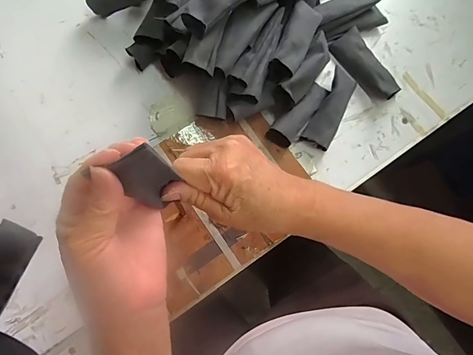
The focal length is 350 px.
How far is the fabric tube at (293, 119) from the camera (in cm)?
43.1
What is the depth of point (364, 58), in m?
0.44
